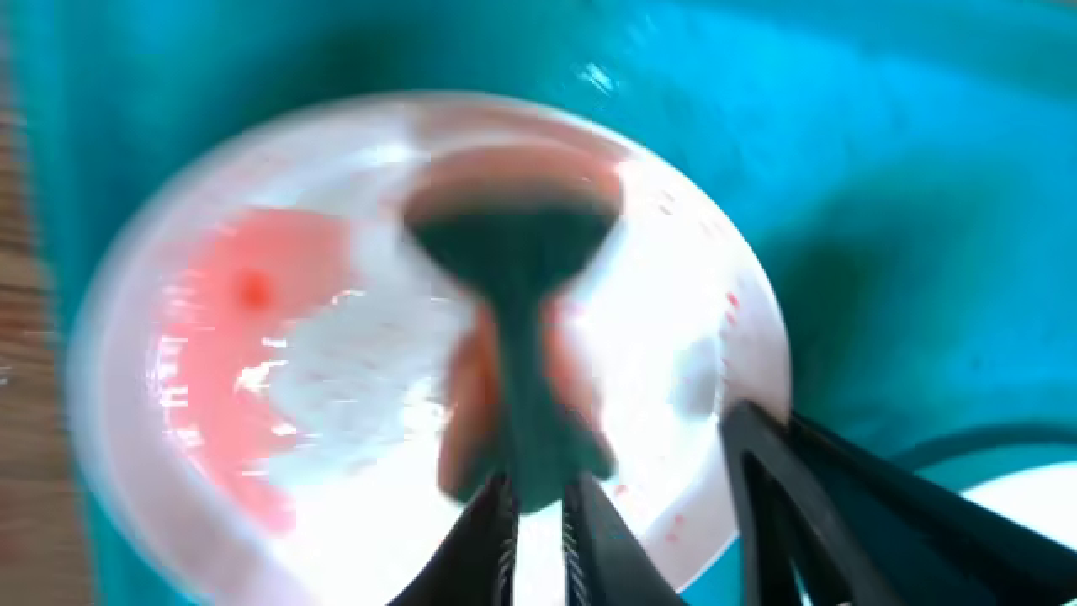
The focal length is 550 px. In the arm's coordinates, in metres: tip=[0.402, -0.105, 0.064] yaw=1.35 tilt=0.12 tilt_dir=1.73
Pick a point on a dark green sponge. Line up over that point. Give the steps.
Dark green sponge: pixel (512, 253)
Where the gripper would land: (511, 334)
Error right in the picture ≈ 0.001 m
Error up in the picture ≈ 0.024 m
Picture right, in the arm's axes = (cos(yaw), sin(yaw)) = (cos(1.35), sin(1.35)) = (0.219, 0.976)
Picture up, in the arm's axes = (-sin(yaw), cos(yaw)) = (-0.976, 0.219)
Move = error right × picture right + error up × picture up = 0.001 × (0.219, 0.976) + 0.024 × (-0.976, 0.219) = (-0.023, 0.006) m
New position = tip + move = (0.402, -0.105) + (-0.023, 0.006) = (0.379, -0.099) m
Length of the move = √((-0.023)² + 0.006²) = 0.024 m
Lined up before the move (within 0.02 m)? 0.024 ≥ 0.02, so no
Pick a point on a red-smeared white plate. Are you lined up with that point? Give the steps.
Red-smeared white plate: pixel (337, 396)
Where the gripper would land: (511, 334)
Error right in the picture ≈ -0.050 m
Error up in the picture ≈ -0.018 m
Picture right, in the arm's axes = (cos(yaw), sin(yaw)) = (cos(1.35), sin(1.35)) = (0.219, 0.976)
Picture up, in the arm's axes = (-sin(yaw), cos(yaw)) = (-0.976, 0.219)
Move = error right × picture right + error up × picture up = -0.050 × (0.219, 0.976) + (-0.018) × (-0.976, 0.219) = (0.007, -0.053) m
New position = tip + move = (0.402, -0.105) + (0.007, -0.053) = (0.409, -0.158) m
Length of the move = √(0.007² + (-0.053)²) = 0.053 m
Lined up (within 0.02 m)? 0.053 ≥ 0.02, so no
